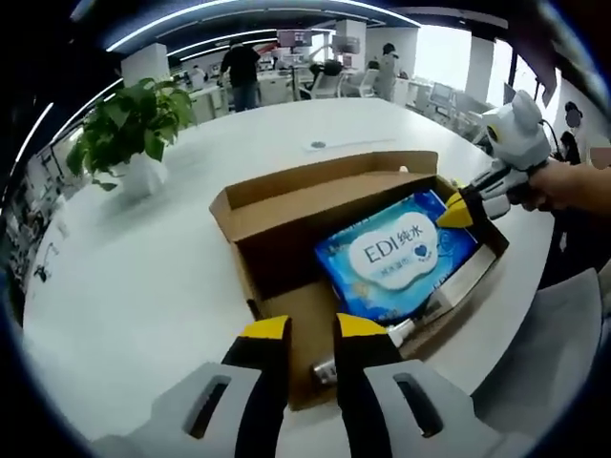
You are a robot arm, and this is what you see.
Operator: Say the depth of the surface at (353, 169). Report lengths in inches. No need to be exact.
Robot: 15 in
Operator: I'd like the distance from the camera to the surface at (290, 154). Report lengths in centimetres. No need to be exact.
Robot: 47 cm
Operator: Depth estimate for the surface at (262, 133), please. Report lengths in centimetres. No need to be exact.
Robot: 59 cm
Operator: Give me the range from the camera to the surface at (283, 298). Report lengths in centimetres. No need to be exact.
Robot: 23 cm
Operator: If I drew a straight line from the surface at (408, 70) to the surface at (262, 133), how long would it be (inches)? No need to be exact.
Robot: 201 in
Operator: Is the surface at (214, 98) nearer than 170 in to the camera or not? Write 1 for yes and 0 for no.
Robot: 1
